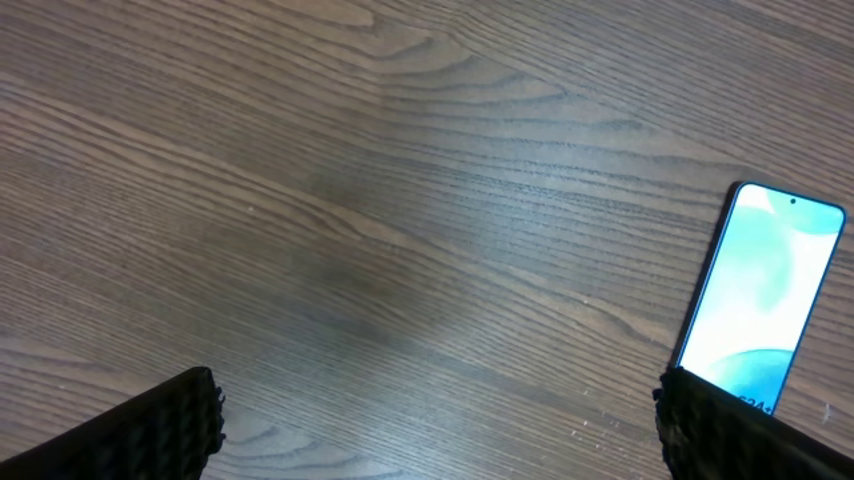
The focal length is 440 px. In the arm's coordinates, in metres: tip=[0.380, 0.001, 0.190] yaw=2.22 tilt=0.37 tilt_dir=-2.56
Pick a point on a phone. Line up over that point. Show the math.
Phone: at (778, 234)
Spot straight below the gripper: (418, 266)
Offset right in the image ≈ 0.236 m
Offset up in the image ≈ 0.024 m
Image right, in the arm's axes = (cos(yaw), sin(yaw)) = (cos(2.22), sin(2.22)) = (-0.605, 0.797)
Image up, in the arm's axes = (-sin(yaw), cos(yaw)) = (-0.797, -0.605)
Move = offset right × image right + offset up × image up = 0.236 × (-0.605, 0.797) + 0.024 × (-0.797, -0.605) = (-0.162, 0.174) m
New position = tip + move = (0.380, 0.001) + (-0.162, 0.174) = (0.218, 0.175) m
Distance to move = √((-0.162)² + 0.174²) = 0.238 m
Lined up before the move (within 0.02 m)? 0.238 ≥ 0.02, so no
